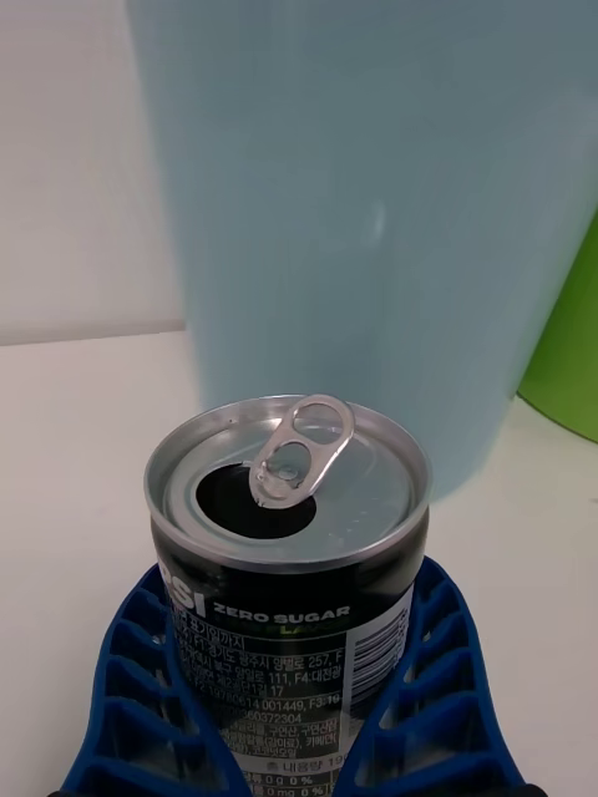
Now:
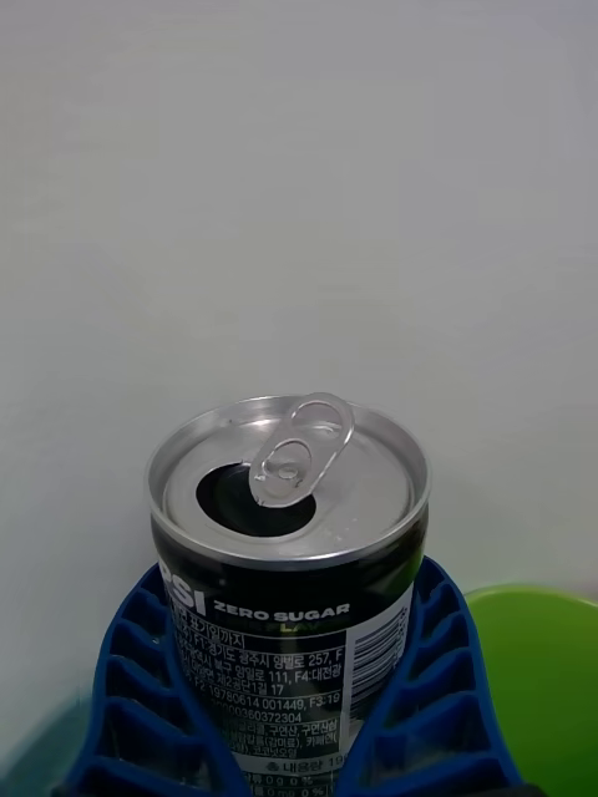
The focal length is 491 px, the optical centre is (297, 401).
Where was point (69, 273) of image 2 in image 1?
out of view
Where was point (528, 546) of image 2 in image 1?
out of view
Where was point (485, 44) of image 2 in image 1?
out of view
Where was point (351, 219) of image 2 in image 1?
out of view
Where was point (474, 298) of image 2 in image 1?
out of view
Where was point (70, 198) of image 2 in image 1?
out of view
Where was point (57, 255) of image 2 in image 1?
out of view
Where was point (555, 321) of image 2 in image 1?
out of view
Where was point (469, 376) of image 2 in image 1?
out of view
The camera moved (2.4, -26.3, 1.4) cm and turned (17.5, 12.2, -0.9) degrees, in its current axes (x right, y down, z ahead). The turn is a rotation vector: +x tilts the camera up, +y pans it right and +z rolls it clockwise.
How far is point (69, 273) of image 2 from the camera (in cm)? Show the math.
Match in image 1: out of view, so can't triangulate
Depth by eye ≈ 14.0 cm
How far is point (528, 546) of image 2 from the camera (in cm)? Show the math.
Match in image 1: out of view, so can't triangulate
Depth by eye ≈ 26.4 cm
